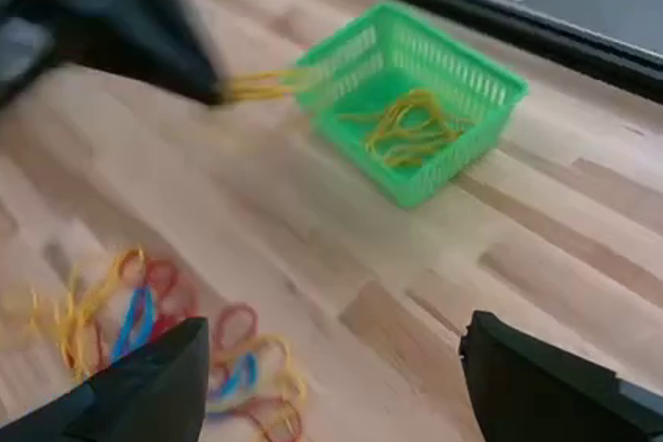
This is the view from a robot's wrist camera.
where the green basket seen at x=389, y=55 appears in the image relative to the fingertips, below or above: Above.
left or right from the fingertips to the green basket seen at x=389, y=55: Right.
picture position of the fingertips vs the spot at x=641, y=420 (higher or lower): Higher.
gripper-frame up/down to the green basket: Up by 0.059 metres.
